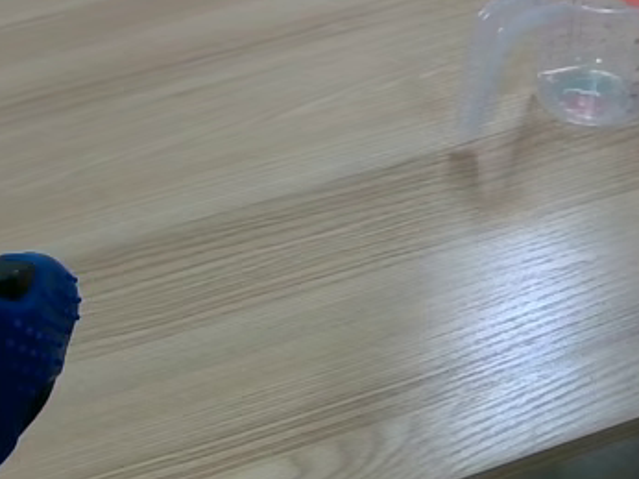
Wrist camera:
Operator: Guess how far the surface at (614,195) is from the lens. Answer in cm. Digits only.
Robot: 40.3
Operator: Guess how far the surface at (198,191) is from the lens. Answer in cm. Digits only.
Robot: 44.8
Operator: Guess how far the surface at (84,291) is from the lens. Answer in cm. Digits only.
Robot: 40.0
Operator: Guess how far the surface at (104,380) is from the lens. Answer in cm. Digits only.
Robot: 35.6
